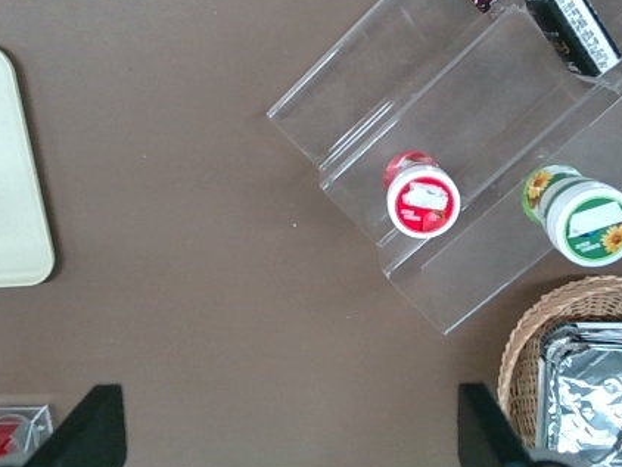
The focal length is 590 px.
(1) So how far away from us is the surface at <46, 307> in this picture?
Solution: 65.8 centimeters.
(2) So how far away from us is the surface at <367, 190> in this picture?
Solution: 56.2 centimeters.
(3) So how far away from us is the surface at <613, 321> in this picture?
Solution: 60.4 centimeters.
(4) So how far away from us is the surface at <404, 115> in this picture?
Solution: 55.1 centimeters.
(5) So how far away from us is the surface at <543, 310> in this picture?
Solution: 58.7 centimeters.
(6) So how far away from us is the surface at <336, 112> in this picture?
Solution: 56.8 centimeters.
